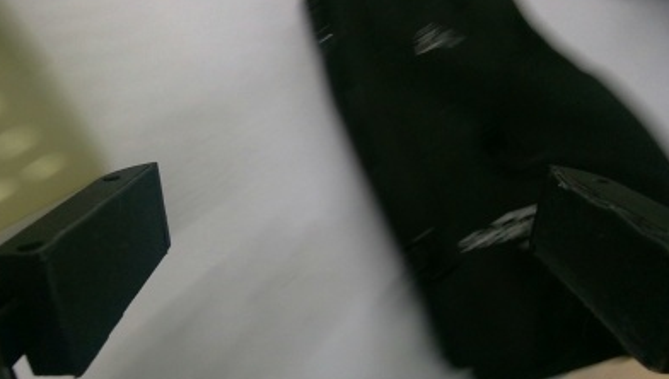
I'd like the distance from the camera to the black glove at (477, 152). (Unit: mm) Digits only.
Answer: 171
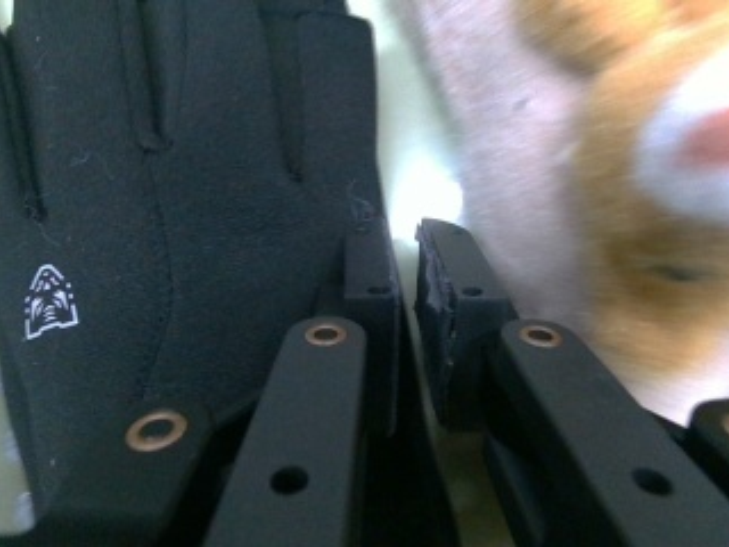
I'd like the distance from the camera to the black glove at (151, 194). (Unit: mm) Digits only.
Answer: 84
